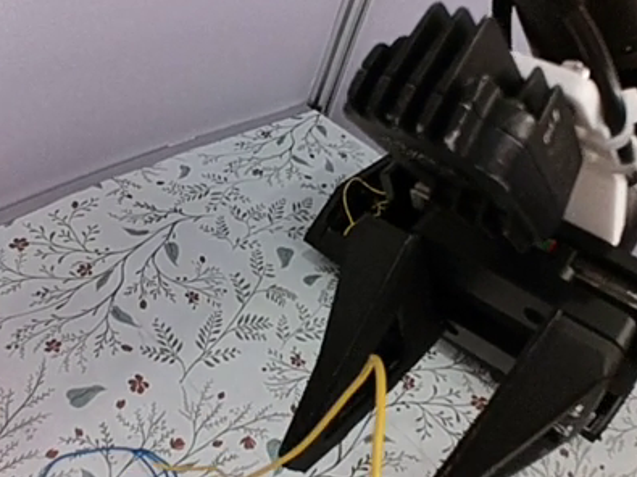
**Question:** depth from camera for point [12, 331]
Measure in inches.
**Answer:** 16.3 in.

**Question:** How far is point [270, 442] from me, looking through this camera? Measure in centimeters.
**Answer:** 41.5 cm.

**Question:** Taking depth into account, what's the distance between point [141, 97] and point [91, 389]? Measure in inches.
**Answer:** 13.5 in.

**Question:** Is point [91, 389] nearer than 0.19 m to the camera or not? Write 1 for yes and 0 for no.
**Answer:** 0

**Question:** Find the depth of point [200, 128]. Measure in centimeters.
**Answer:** 71.7 cm.

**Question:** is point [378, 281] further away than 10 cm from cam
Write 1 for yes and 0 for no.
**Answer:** 1

